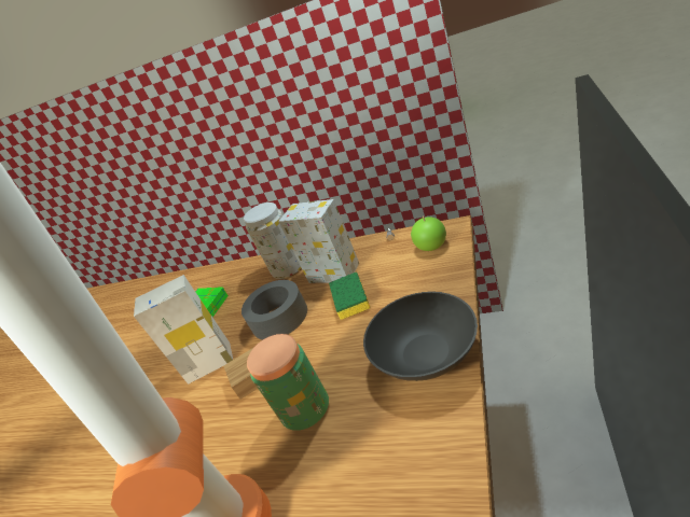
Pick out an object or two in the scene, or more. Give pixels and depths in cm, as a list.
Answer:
- box (319,240): 87.5 cm
- jar (272,240): 95.0 cm
- sponge (348,295): 84.7 cm

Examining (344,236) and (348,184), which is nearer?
(344,236)

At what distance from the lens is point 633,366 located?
72.7 cm

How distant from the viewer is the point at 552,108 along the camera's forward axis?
2626mm

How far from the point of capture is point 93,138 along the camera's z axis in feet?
4.620

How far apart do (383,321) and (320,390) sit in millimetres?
150

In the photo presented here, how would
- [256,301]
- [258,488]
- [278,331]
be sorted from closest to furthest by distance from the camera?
1. [258,488]
2. [278,331]
3. [256,301]

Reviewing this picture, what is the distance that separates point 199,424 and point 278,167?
947 mm

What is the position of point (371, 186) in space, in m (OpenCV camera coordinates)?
(0.076, -0.206, 1.348)

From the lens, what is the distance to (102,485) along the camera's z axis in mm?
718

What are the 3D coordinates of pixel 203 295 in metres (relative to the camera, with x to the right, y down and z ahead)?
(-0.307, 0.080, 1.015)

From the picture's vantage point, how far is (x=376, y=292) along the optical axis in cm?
86.8

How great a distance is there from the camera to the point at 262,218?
3.040 feet

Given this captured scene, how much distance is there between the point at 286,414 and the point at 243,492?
0.361ft

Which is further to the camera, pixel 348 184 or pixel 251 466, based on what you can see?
pixel 348 184

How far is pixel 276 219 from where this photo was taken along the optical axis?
94.3 cm

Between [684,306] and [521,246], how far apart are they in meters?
1.370

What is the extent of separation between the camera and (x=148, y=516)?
472 millimetres
